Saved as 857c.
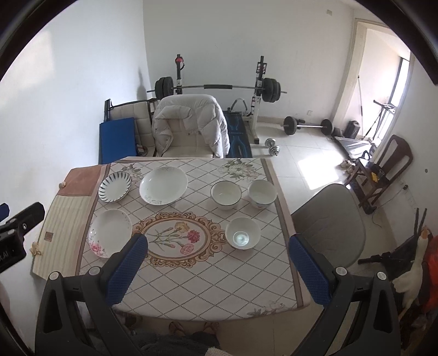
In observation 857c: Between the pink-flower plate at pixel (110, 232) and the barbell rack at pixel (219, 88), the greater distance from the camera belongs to the barbell rack.
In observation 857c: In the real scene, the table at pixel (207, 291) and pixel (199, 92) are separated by 221.2 cm, point to point.
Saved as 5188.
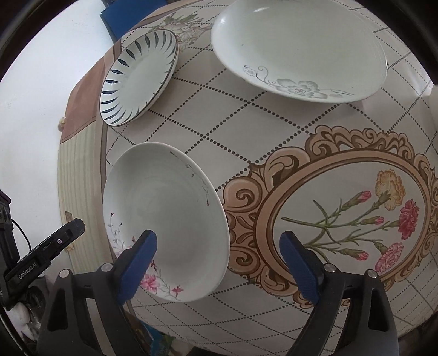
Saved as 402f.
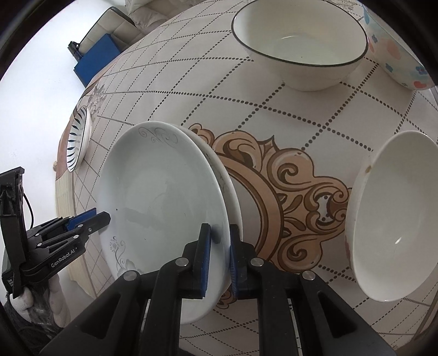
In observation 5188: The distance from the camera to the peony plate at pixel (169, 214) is 21.0 cm.
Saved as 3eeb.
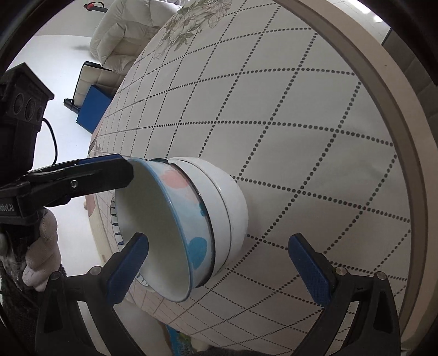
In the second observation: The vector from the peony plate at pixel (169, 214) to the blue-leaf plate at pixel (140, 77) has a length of 23.4 cm.
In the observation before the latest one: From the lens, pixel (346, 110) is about 10.8 cm away.
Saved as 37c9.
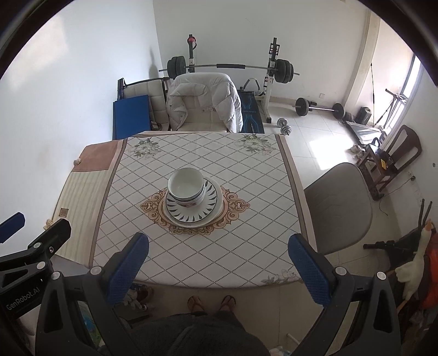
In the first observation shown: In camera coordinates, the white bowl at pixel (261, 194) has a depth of 65.1 cm.
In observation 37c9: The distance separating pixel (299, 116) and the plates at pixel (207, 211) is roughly 233.6 cm.
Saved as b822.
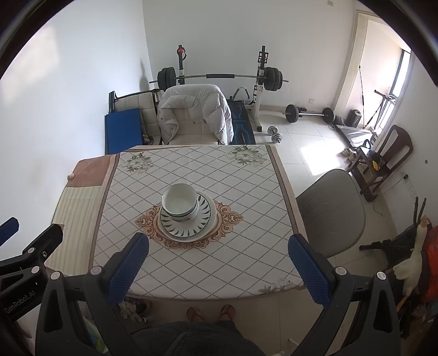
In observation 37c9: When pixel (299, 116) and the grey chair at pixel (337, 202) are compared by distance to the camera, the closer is the grey chair at pixel (337, 202).
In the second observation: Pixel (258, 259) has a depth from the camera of 17.1 cm.
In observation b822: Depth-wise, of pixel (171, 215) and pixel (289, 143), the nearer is pixel (171, 215).
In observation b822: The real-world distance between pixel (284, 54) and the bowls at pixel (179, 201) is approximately 243.6 cm.
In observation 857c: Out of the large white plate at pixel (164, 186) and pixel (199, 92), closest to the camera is the large white plate at pixel (164, 186).
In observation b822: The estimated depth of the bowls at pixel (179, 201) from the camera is 53.7 cm.
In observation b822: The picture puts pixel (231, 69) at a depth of 192.5 cm.
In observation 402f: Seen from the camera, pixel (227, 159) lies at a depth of 16.0 cm.
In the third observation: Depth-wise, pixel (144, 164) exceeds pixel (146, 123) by 3.2 cm.
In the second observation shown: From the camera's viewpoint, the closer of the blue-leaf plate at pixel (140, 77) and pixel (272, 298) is pixel (272, 298).
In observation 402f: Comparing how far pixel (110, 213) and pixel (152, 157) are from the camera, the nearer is pixel (152, 157).
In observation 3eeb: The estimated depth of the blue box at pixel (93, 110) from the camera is 80.5 cm.
